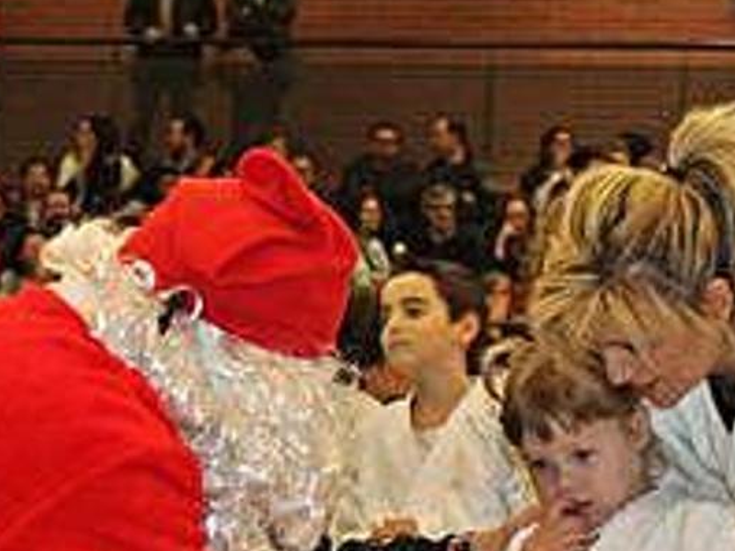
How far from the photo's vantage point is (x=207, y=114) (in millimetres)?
12248

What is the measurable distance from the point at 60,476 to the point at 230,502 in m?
0.35

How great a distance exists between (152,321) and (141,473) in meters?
0.23

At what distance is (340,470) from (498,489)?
2162 millimetres

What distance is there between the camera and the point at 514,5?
14.8 meters

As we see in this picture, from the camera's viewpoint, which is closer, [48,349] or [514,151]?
[48,349]

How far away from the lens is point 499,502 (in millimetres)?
4764

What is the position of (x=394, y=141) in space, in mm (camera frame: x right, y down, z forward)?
(138, -691, 11921)

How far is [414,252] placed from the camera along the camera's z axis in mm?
10577

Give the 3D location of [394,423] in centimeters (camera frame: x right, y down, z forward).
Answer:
(6, 34, 542)

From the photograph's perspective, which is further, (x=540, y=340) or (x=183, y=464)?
(x=540, y=340)

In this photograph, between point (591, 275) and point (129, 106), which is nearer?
point (591, 275)

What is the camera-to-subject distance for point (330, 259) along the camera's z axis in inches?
98.2

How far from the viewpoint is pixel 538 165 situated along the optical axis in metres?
11.6

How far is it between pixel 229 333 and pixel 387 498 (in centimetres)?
278

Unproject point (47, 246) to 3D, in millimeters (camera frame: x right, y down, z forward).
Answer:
(-375, -34, 2731)

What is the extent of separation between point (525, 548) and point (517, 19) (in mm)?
11646

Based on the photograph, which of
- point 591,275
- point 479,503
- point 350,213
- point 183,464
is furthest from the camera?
point 350,213

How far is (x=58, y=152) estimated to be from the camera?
12.7 metres

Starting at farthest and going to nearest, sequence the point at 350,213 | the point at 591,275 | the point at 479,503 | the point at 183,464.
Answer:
the point at 350,213 > the point at 479,503 > the point at 591,275 > the point at 183,464

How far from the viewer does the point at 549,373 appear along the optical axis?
10.7 feet

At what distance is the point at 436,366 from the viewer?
214 inches

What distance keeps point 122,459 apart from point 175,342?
0.25m
